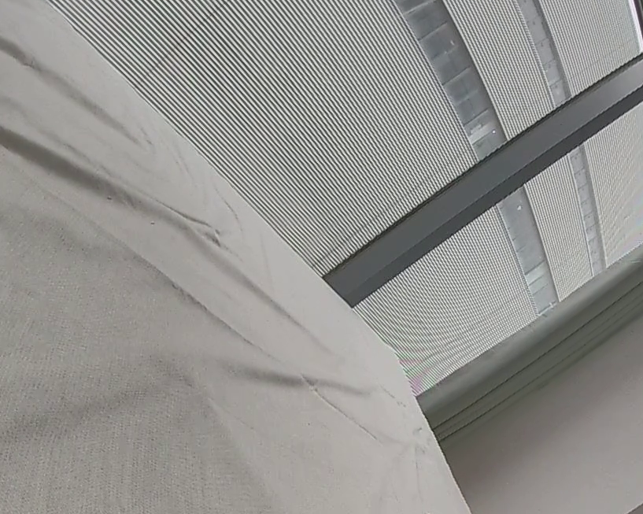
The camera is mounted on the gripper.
[request] From the camera's viewpoint, is point 290,327 closer in than point 29,457? Return a boolean.
[reply] false
[request] From the camera's viewpoint, is point 535,107 closer in than point 234,295? Return a boolean.
[reply] false
[request] From the camera's viewpoint, is point 616,65 closer in than point 209,349? Return a boolean.
[reply] false
[request] Please determine how far apart point 209,349 and point 535,107 are. (Unit: centimeters) Digits only.
[reply] 146.2
